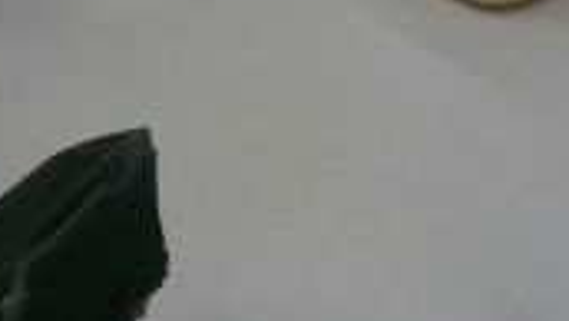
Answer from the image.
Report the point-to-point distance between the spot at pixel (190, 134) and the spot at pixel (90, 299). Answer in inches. 7.7 inches
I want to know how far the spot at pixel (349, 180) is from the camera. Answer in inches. 9.9 inches
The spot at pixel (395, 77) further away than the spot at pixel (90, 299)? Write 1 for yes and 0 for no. 1
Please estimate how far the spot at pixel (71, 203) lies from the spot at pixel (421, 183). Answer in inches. 7.2 inches
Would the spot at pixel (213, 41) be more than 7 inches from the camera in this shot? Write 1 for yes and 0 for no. 1
